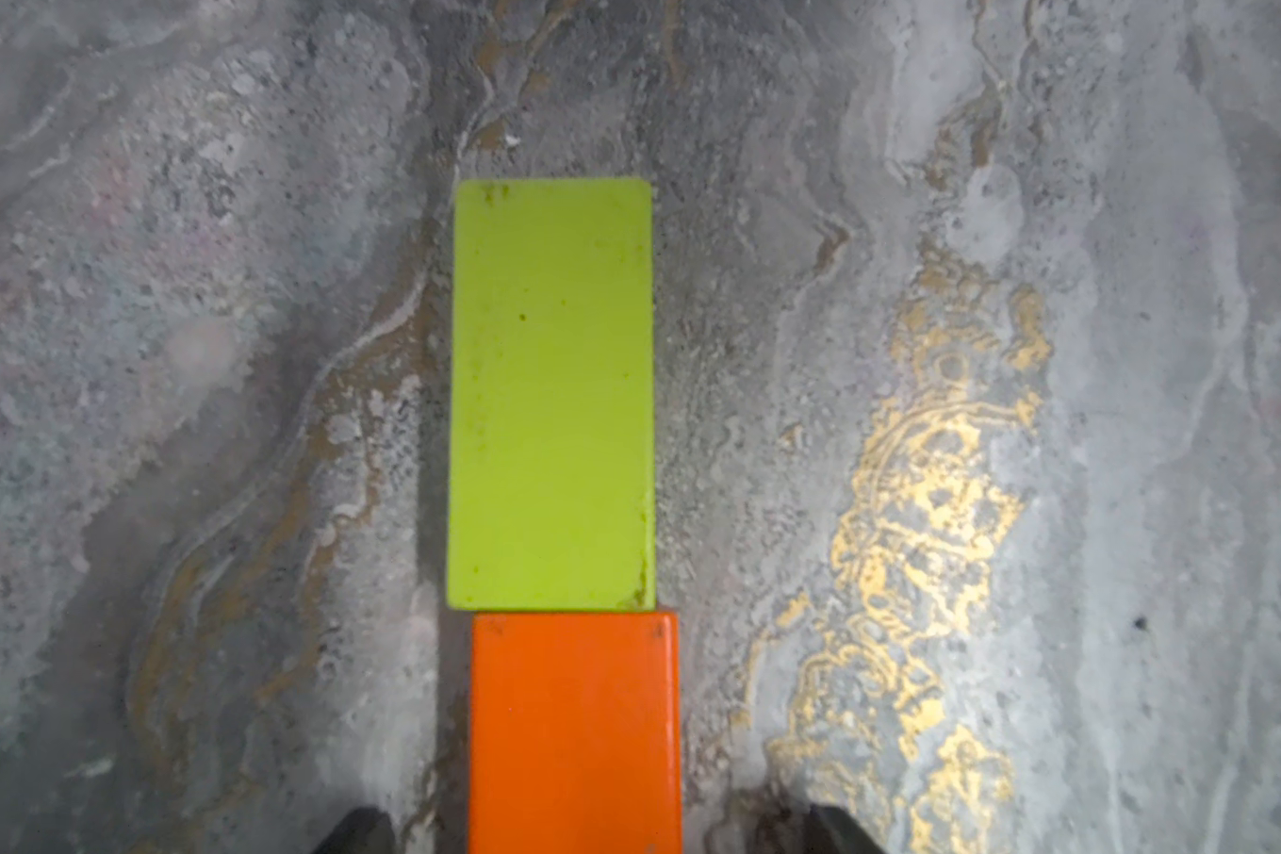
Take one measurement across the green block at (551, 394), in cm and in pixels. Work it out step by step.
Real span: about 2.8 cm
Endpoints: (451, 394), (652, 394)
Span in pixels = 652 - 451 = 201 px
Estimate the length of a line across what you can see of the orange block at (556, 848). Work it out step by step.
Real span: about 2.7 cm
Endpoints: (469, 848), (681, 848)
Span in pixels = 681 - 469 = 212 px
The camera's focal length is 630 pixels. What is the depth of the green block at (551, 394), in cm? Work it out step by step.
Depth = focal length * real span / span in pixels = 630 * 2.8 / 201 = 8.8 cm
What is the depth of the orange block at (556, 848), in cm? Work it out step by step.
Depth = focal length * real span / span in pixels = 630 * 2.7 / 212 = 8.0 cm
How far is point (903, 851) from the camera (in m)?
0.093
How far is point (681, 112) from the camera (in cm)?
10.5
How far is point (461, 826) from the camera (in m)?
0.096
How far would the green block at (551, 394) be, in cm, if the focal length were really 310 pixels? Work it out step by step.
Depth = focal length * real span / span in pixels = 310 * 2.8 / 201 = 4.3 cm
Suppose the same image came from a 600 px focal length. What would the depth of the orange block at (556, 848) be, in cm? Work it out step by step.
Depth = focal length * real span / span in pixels = 600 * 2.7 / 212 = 7.6 cm
